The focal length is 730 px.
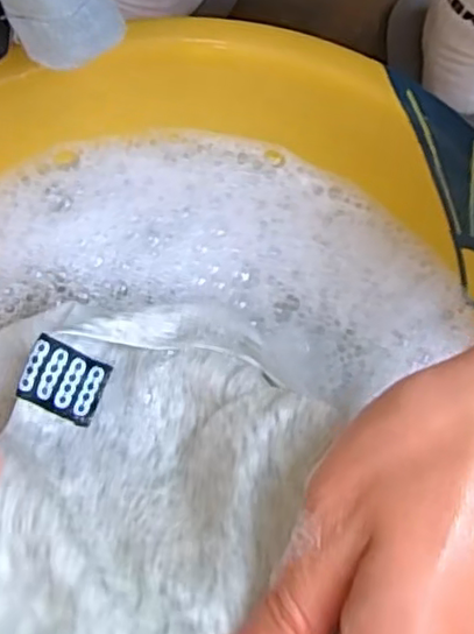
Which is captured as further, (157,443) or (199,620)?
(157,443)

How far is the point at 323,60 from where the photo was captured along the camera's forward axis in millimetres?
333

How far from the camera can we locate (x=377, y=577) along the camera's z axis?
7.13 inches

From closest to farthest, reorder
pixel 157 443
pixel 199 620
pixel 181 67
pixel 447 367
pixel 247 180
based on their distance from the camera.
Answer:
pixel 447 367 < pixel 199 620 < pixel 157 443 < pixel 181 67 < pixel 247 180

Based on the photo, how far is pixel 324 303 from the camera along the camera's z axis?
366mm

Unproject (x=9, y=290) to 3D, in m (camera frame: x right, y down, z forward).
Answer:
(-0.115, -0.014, 0.370)

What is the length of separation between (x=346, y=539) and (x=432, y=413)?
0.125ft

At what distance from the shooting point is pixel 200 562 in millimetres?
243

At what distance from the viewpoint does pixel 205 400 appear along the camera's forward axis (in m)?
0.29

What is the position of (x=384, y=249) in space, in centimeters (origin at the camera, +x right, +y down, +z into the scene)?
(7.5, -3.4, 37.3)

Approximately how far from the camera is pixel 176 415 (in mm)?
296

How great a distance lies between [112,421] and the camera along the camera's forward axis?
307 millimetres

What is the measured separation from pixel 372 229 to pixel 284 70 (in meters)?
0.09

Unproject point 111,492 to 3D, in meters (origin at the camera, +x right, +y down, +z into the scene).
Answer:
(-0.047, 0.065, 0.282)

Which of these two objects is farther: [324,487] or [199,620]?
[199,620]

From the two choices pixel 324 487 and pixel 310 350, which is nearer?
pixel 324 487

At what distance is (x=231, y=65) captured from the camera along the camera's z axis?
13.62 inches

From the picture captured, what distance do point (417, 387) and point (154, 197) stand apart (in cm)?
22.0

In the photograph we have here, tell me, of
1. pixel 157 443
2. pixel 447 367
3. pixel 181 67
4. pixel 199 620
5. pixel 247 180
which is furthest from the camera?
pixel 247 180

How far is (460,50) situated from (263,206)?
13.7 centimetres

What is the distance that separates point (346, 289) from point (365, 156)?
67 millimetres

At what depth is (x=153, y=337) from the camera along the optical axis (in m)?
0.31

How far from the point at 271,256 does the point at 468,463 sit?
0.668ft
